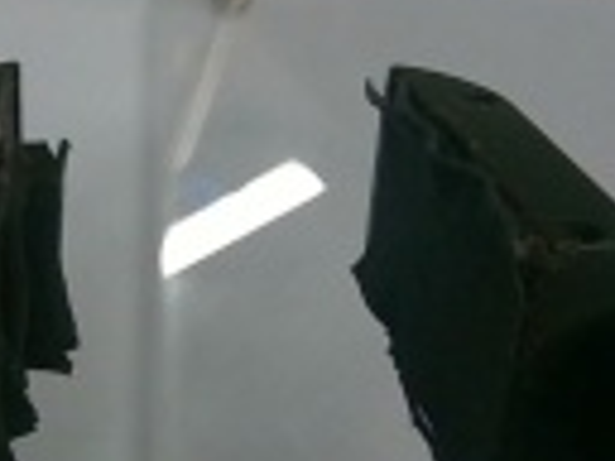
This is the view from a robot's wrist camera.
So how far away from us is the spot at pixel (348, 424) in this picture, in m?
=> 0.179 meters
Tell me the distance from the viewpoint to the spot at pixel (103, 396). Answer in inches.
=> 6.7 inches
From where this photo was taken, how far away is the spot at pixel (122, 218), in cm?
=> 18.8 centimeters
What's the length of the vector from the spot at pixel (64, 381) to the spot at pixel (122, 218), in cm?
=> 3.3 centimeters
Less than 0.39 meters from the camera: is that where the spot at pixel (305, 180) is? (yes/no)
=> Yes
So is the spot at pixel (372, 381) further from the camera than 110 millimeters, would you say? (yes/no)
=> Yes
